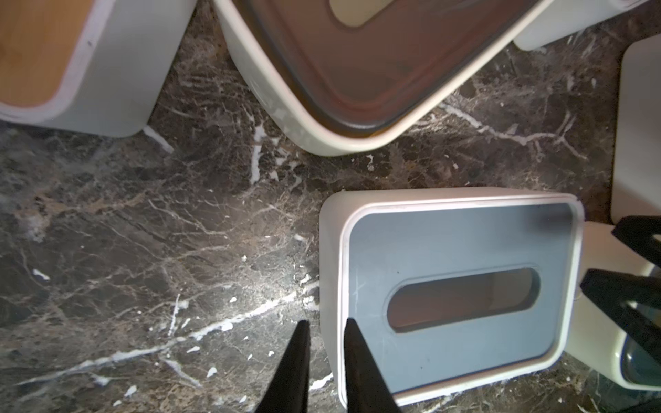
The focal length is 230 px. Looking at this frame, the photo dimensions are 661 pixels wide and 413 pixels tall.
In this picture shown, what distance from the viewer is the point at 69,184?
0.143 metres

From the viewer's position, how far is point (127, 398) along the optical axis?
0.168m

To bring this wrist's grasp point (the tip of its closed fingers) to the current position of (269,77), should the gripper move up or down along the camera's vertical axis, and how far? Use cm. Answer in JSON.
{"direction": "up", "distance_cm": 9.8}

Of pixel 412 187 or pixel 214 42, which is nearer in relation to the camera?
pixel 214 42

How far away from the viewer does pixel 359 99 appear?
4.15 inches

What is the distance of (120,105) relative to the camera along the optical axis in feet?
0.395

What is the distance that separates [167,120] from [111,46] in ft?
0.180

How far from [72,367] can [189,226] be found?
0.118 m

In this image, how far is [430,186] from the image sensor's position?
0.200 metres

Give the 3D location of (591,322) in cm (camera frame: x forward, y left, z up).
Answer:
(18.7, -21.6, -9.3)

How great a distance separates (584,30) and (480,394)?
1.152ft

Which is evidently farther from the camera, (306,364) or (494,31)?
(494,31)

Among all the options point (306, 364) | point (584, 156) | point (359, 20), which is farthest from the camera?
point (584, 156)

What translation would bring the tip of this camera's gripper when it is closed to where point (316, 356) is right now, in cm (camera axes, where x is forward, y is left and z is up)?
(10.2, 0.7, -7.4)

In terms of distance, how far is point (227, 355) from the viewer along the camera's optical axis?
0.180 meters

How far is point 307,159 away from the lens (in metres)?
0.174

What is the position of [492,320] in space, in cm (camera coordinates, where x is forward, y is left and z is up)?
(15.8, -11.4, -7.7)

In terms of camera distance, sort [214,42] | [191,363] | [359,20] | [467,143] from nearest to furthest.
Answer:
[359,20], [214,42], [191,363], [467,143]

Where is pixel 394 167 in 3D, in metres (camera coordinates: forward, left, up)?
(0.190, -0.057, 0.025)

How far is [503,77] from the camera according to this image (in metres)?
0.202

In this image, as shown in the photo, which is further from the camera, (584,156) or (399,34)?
(584,156)

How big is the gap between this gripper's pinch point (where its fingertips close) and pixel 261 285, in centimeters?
9.7

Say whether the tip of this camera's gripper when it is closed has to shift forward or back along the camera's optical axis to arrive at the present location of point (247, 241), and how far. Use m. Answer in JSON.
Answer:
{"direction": "forward", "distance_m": 0.076}

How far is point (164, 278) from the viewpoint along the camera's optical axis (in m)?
0.162

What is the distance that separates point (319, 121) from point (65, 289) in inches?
7.61

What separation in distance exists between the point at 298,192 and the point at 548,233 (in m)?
0.175

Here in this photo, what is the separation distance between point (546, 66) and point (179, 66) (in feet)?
0.995
